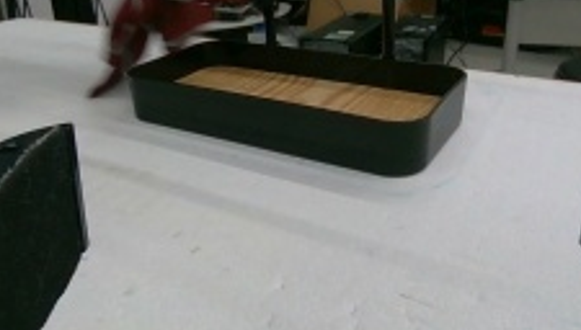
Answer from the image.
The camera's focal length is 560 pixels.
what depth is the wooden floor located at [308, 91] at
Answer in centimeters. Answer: Roughly 36.9 centimeters
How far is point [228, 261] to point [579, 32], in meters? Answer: Roughly 1.779 meters
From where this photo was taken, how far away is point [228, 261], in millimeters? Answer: Roughly 224 millimeters
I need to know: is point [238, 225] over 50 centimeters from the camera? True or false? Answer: False
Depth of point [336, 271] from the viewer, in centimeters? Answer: Roughly 21.6 centimeters
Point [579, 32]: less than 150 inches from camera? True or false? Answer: True
